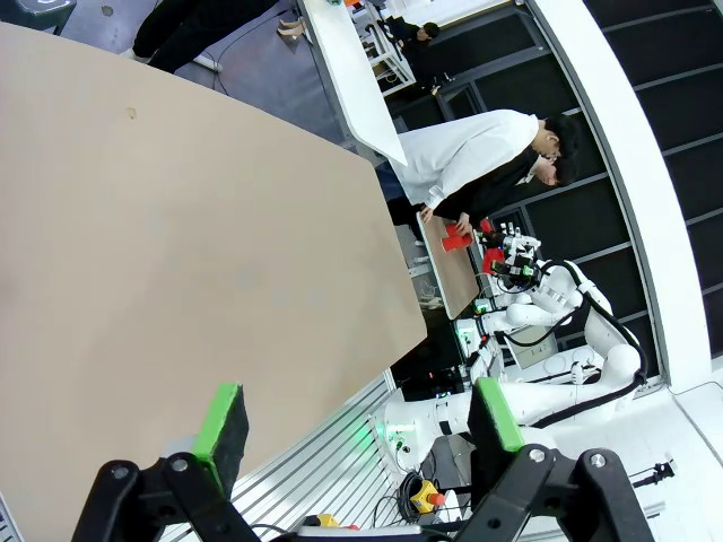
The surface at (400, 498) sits 105 cm from the camera.
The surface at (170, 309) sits 44 cm from the camera.
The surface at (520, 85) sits 369 cm from the camera.
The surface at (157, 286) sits 44 cm from the camera.
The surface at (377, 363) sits 89 cm from the camera.
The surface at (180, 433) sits 40 cm from the camera.
